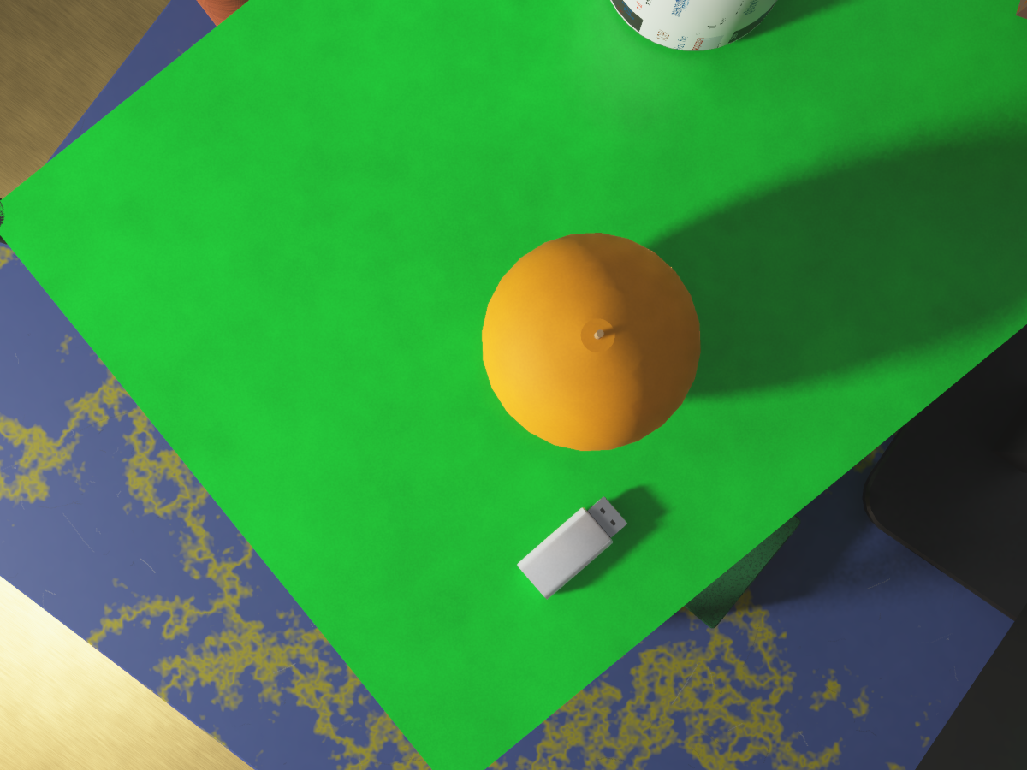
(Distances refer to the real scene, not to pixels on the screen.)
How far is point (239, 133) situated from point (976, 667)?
0.583m

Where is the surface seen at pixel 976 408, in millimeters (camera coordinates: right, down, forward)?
(303, 15, 745)

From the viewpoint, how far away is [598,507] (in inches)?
17.62

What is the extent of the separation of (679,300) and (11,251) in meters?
0.537

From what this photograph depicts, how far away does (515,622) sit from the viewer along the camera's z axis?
0.453 metres

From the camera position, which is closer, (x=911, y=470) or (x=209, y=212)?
(x=209, y=212)

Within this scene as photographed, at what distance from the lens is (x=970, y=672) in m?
0.751

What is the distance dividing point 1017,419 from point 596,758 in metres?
0.351

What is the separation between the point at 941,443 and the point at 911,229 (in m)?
0.328

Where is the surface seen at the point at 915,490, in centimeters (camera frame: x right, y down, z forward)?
(26.2, 6.9, 74.4)

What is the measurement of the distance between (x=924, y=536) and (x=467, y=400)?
0.417m

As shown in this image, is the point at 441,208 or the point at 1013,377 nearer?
the point at 441,208

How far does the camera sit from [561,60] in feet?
1.503

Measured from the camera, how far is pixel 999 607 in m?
0.743

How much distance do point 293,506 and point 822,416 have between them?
0.213m

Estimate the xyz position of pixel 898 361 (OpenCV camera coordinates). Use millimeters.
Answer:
(153, -9, 455)

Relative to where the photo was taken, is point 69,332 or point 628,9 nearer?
point 628,9

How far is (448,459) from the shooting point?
45.4 cm

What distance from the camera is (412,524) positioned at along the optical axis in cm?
45.4

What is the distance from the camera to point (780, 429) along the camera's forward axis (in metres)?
0.454

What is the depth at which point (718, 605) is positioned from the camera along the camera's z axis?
28.16 inches
